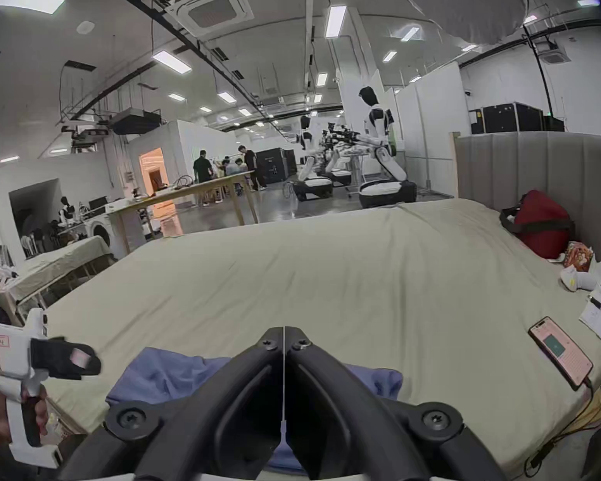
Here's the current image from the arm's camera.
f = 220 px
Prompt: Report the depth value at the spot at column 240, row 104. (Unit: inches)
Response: around 283 inches

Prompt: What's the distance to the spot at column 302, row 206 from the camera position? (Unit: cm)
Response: around 371 centimeters

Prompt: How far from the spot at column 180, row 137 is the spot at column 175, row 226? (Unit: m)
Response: around 3.52 meters

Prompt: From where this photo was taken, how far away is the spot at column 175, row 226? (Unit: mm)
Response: around 4390 millimeters

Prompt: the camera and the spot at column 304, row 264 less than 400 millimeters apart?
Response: no

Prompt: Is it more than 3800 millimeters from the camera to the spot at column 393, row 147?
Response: no

